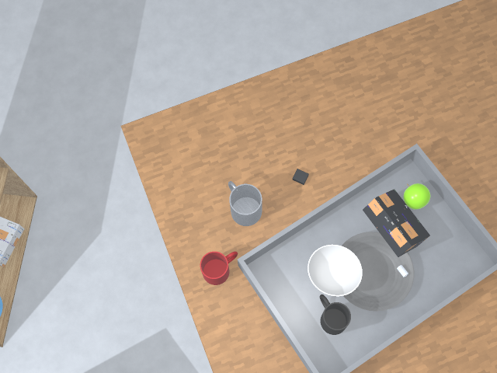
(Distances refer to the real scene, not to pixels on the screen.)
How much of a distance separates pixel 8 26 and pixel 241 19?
38.35 inches

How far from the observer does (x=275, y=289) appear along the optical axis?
190.5 centimetres

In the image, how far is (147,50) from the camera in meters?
2.890

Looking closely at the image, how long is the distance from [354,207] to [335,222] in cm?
7.3

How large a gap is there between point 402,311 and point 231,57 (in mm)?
1400

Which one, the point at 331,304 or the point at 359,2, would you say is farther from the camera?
the point at 359,2

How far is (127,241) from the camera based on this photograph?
262.0 cm

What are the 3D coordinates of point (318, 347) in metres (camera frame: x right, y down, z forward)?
(0.184, 0.426, 1.851)

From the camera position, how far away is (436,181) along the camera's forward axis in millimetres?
1958

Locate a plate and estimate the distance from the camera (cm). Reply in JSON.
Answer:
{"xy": [379, 273], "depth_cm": 191.1}

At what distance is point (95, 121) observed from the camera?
109.69 inches

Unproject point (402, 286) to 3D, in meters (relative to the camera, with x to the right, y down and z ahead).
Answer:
(0.415, 0.269, 1.887)

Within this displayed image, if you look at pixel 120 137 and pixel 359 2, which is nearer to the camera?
pixel 120 137

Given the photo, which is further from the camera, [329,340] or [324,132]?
[324,132]

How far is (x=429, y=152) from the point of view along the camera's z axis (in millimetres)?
2033

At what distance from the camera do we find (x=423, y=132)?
6.740 feet

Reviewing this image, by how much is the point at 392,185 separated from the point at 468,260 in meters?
0.293

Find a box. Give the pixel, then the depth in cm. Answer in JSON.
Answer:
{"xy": [396, 222], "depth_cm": 186.2}

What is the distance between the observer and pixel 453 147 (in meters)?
2.037
